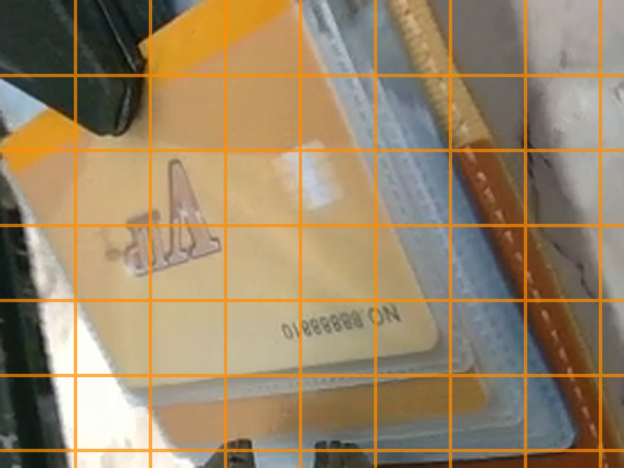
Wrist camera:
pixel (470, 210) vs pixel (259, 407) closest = pixel (470, 210)
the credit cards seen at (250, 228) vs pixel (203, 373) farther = pixel (203, 373)
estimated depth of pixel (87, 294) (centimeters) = 17.0
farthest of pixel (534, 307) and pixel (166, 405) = pixel (166, 405)
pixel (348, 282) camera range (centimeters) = 12.9
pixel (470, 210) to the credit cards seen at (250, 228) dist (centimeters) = 3.5
